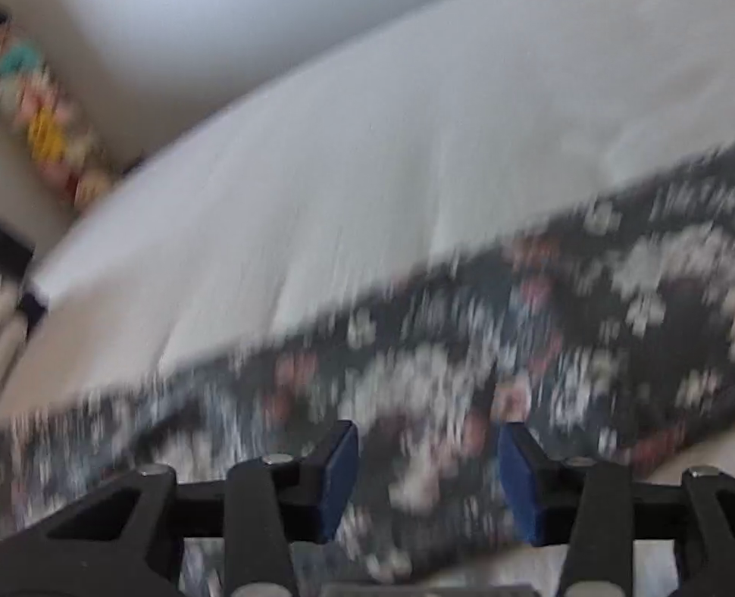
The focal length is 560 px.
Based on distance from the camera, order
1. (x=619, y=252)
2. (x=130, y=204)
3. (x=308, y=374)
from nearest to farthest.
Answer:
(x=619, y=252) → (x=308, y=374) → (x=130, y=204)

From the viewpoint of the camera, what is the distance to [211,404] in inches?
13.11

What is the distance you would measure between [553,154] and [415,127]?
0.178 metres

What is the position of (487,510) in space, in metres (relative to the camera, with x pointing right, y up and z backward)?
(0.040, -0.072, -0.181)

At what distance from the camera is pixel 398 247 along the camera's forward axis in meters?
0.362

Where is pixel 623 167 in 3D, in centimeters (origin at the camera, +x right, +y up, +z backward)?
(14.7, 7.7, -29.9)

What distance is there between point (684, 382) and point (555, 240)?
116 millimetres

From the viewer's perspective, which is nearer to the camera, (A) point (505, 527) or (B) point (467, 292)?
(A) point (505, 527)

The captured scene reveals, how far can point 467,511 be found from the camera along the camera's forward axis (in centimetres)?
18.6

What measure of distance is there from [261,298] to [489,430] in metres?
0.236

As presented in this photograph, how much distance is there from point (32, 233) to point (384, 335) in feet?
7.197

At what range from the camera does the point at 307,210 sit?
1.582 ft

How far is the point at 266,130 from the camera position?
0.780 m

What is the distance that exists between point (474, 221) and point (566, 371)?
147 millimetres

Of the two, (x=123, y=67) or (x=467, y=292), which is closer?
(x=467, y=292)

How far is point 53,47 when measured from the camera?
192.4 centimetres

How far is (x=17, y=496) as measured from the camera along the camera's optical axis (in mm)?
387

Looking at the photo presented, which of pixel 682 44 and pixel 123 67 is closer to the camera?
pixel 682 44

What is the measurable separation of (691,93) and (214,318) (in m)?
0.381

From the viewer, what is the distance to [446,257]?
0.311 m

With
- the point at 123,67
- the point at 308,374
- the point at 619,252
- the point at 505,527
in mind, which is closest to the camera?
the point at 505,527

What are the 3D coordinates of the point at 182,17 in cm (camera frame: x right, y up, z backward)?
(-71.0, 103.0, -184.5)

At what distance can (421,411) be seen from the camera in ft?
0.781
